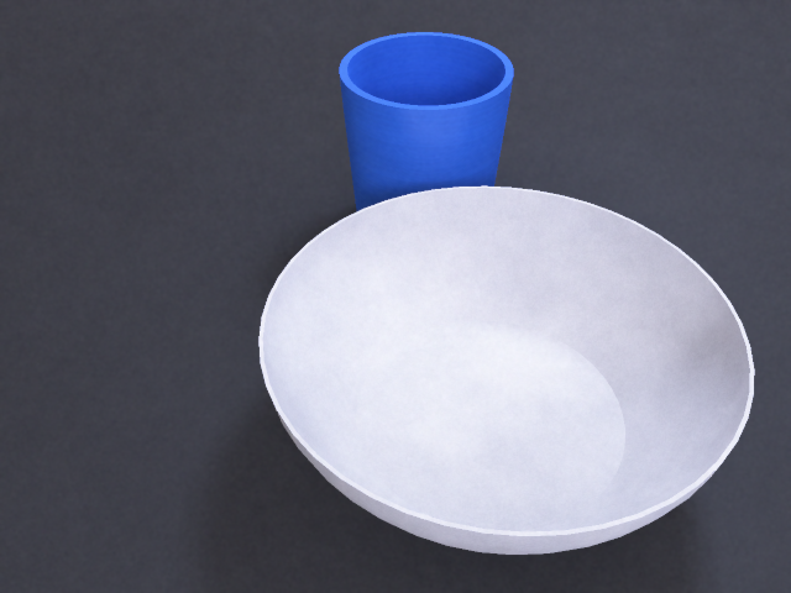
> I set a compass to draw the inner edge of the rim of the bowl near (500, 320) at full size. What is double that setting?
approximately 0.185m
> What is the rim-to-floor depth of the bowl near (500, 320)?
approximately 0.056m
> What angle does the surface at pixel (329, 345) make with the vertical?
approximately 38 deg
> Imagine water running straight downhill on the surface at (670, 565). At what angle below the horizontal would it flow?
approximately 0 deg
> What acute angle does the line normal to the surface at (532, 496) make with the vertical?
approximately 0 deg
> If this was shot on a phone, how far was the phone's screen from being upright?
approximately 42 deg
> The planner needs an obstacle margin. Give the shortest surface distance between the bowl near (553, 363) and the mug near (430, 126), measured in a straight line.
approximately 0.019m
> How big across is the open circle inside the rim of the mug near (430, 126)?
approximately 0.081m
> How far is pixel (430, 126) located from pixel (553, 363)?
approximately 0.127m
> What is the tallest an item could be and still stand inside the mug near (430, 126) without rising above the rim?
approximately 0.092m
